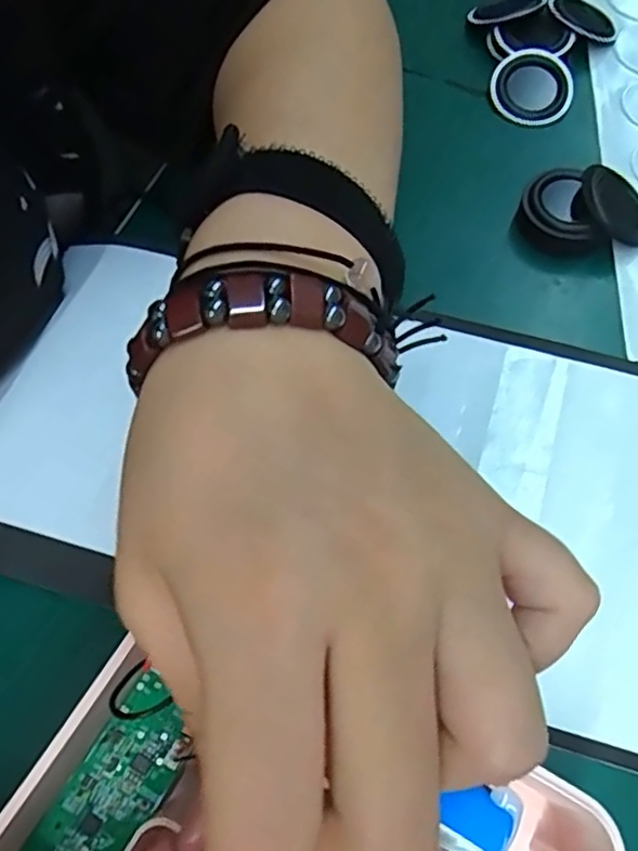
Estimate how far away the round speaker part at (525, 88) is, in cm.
31.2
